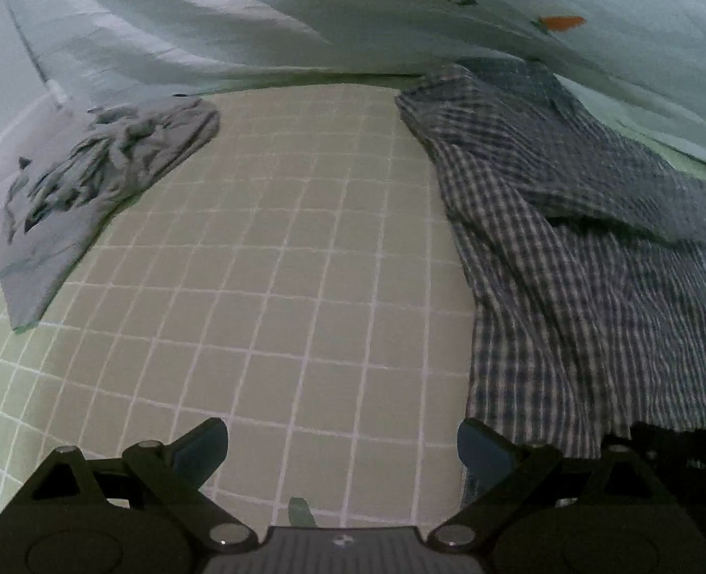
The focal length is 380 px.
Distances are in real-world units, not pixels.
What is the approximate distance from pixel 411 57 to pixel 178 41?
1.140 ft

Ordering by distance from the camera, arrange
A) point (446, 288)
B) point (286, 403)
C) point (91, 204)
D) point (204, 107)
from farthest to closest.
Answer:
point (204, 107)
point (91, 204)
point (446, 288)
point (286, 403)

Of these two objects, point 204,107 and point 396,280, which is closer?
point 396,280

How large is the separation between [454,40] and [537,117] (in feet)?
0.524

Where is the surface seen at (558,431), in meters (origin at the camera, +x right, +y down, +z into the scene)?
(0.119, 0.080, 0.184)

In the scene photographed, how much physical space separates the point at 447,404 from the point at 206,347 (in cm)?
16.2

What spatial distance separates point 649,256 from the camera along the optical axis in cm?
27.7

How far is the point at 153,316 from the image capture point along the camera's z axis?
26.1 cm

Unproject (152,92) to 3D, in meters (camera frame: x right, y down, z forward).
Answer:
(-0.336, -0.343, 0.526)

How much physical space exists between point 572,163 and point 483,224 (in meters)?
0.168

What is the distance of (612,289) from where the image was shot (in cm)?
24.0

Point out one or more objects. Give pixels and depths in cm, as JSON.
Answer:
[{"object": "blue-and-white checked shirt", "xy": [589, 247], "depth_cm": 27.4}, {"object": "crumpled grey garment", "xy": [103, 175], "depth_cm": 35.1}, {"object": "green gridded sheet", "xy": [282, 278], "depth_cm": 27.9}]

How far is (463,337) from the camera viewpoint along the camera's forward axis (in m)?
0.243

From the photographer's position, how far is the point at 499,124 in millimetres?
335

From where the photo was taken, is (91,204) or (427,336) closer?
(427,336)

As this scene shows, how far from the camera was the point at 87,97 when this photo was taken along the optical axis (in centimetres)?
52.5

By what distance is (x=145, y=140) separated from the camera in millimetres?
392

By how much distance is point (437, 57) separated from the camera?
473 millimetres
